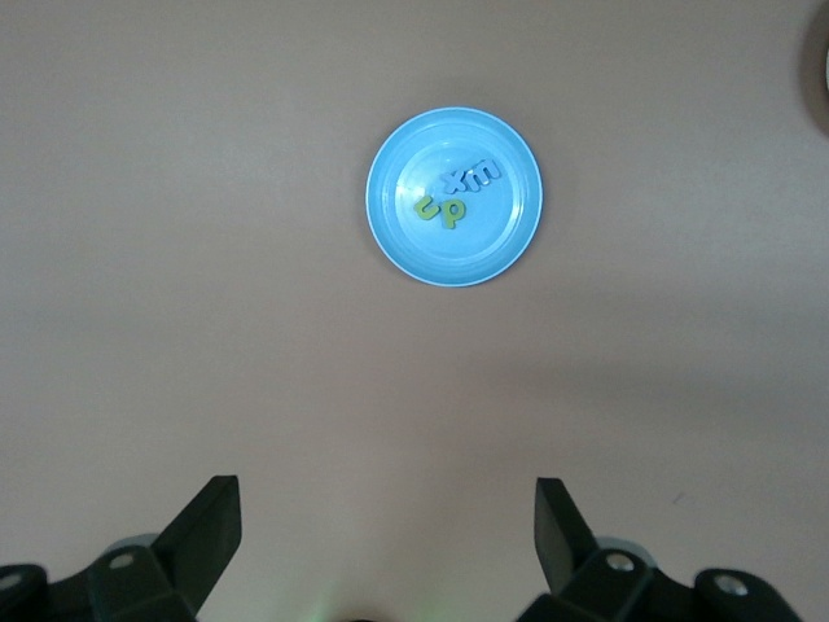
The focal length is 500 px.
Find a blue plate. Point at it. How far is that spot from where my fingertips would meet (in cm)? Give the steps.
Where the fingertips would meet: at (387, 506), depth ≈ 16.4 cm
Blue plate: at (454, 191), depth ≈ 58.1 cm
Forward = object depth − fingertip depth = 58.1 − 16.4 = 41.7 cm
Right of the fingertips ≈ 5.1 cm
Down from the fingertips ≈ -20.7 cm
Total distance = √(forward² + right² + down²) = √(41.7² + 5.1² + (-20.7)²) = 46.8 cm
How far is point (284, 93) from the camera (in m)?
0.580
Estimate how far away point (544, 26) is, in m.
0.552
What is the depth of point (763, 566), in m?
0.653
